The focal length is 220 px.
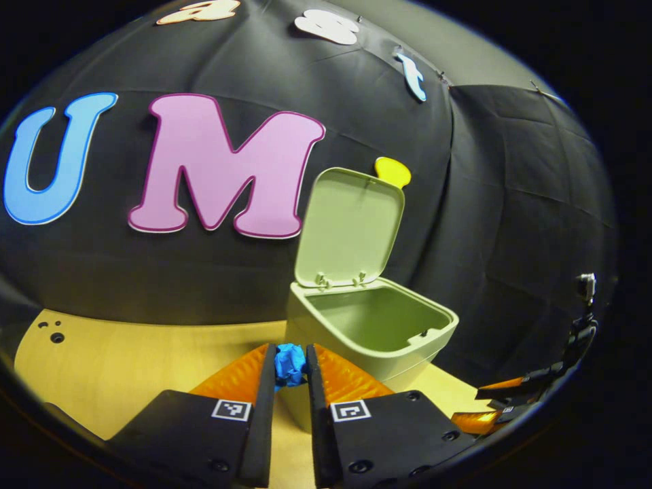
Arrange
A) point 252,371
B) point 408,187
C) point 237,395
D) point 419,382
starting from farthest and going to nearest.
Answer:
point 408,187, point 419,382, point 252,371, point 237,395

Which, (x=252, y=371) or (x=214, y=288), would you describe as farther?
(x=214, y=288)

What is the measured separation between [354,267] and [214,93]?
470 millimetres

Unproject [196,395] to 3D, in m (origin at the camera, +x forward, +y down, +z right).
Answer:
(0.056, 0.070, -0.049)

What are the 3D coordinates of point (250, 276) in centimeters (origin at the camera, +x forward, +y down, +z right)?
(47.6, 8.3, -17.2)

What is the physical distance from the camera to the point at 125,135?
0.728 ft

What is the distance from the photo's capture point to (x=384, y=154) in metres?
0.554

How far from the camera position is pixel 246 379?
8.4cm

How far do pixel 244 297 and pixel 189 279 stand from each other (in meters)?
0.144

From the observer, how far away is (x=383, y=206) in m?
0.369

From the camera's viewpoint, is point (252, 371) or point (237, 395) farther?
point (252, 371)

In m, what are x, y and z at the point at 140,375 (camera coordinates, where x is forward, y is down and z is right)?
(0.241, 0.314, -0.366)

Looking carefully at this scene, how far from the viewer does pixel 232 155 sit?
0.360 metres

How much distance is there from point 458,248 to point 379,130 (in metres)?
0.540

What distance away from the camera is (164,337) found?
0.396 metres

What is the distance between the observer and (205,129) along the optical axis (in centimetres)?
31.0

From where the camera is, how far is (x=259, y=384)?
0.268ft

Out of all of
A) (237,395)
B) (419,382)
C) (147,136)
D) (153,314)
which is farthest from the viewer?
(419,382)

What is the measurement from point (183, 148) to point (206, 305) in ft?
1.353

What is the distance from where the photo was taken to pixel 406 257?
0.767 m

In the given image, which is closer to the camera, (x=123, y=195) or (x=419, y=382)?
(x=123, y=195)

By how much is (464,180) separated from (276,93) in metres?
0.738

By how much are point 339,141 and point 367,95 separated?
207 millimetres
